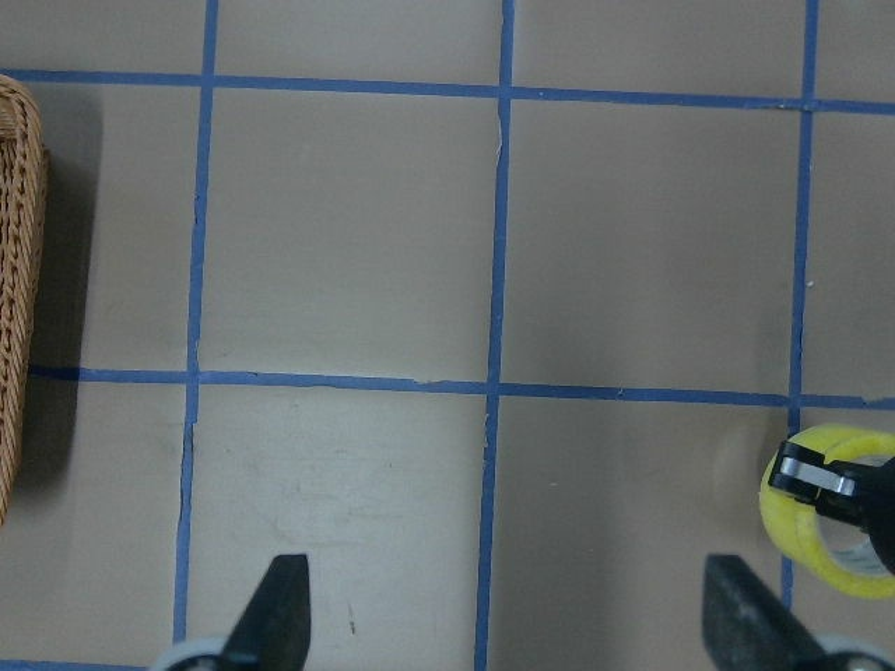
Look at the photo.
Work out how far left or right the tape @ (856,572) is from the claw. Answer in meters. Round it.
0.24 meters right
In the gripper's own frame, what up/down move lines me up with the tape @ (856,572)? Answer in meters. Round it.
0.11 meters down
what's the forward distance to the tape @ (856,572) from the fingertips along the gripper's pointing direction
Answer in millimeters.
229 millimeters
